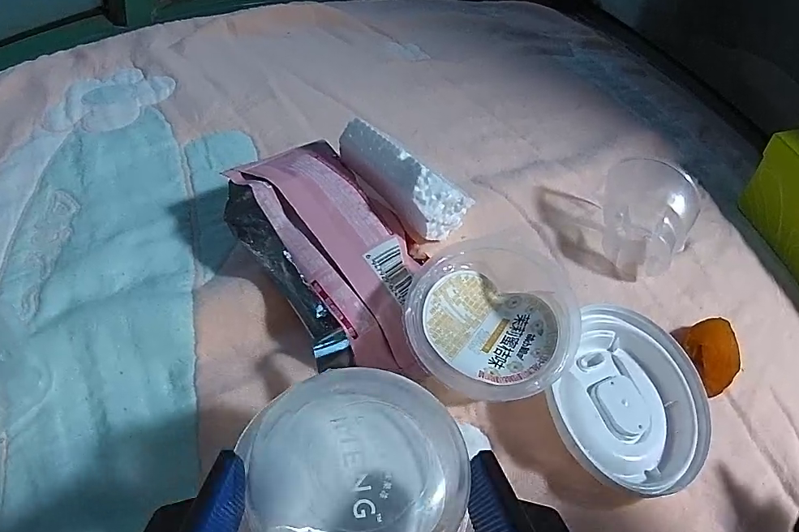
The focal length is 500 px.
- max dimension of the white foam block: 7 centimeters
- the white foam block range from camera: 21 centimeters
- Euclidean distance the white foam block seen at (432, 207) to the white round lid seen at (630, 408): 13 centimeters
